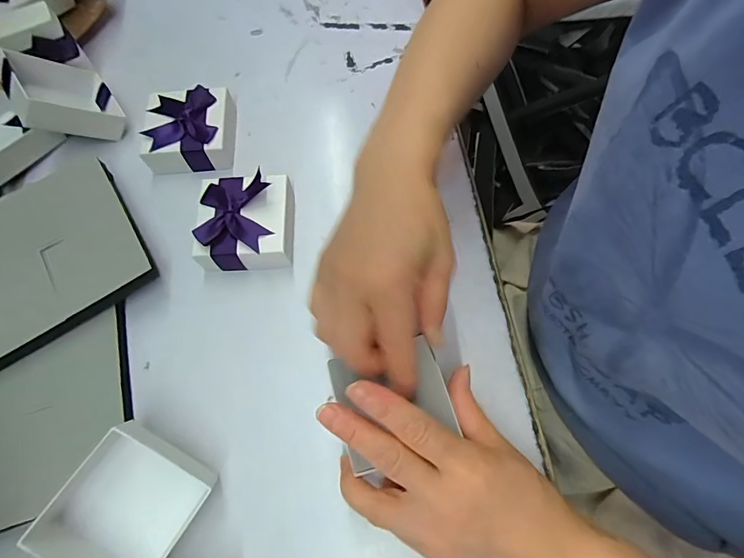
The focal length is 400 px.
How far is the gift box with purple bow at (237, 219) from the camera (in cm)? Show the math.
Opposite edges: (259, 166), (259, 269)
True span ≈ 8.1 cm
Span in the image = 269 - 166 = 103 px
Depth = focal length · true span / span in the image = 400 · 8.1 / 103 = 31.5 cm
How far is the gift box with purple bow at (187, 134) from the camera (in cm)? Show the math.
Opposite edges: (139, 131), (236, 131)
True span ≈ 8.5 cm
Span in the image = 236 - 139 = 97 px
Depth = focal length · true span / span in the image = 400 · 8.5 / 97 = 35.1 cm
